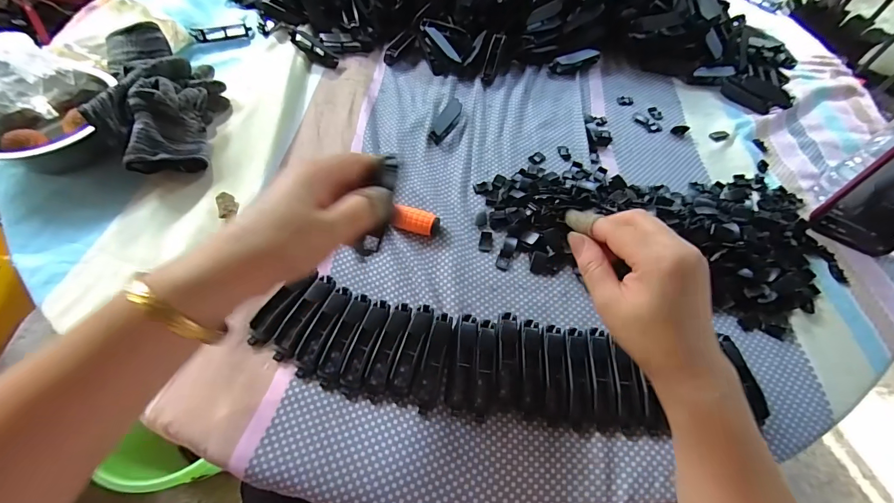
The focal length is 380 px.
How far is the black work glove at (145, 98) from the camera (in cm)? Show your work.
Edge pixels: (171, 48), (124, 167)
Actual size ≈ 13.9 cm
Size in the image = √((171 - 124)² + (167 - 48)²) = 128 px
Depth = focal length · actual size / size in the image = 380 · 13.9 / 128 = 41.3 cm
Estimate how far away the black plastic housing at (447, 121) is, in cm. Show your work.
Edge pixels: (461, 102), (430, 140)
Actual size ≈ 5.8 cm
Size in the image = √((461 - 430)² + (140 - 102)²) = 49 px
Depth = focal length · actual size / size in the image = 380 · 5.8 / 49 = 45.0 cm
